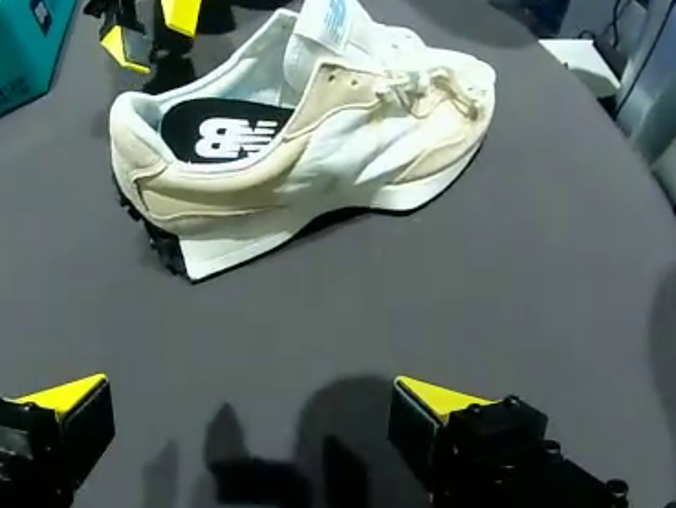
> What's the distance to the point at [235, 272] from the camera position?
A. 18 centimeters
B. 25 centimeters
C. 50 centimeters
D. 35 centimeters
B
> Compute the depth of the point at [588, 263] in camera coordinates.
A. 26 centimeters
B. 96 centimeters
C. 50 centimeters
A
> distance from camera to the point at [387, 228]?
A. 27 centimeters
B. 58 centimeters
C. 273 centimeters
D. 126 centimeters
A
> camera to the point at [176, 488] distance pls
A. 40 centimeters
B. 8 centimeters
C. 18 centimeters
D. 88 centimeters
C
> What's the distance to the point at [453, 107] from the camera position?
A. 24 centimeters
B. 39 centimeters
A
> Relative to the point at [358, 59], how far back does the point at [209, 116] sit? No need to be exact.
3 centimeters
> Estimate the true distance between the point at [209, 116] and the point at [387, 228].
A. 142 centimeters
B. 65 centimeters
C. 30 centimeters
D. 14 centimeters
D
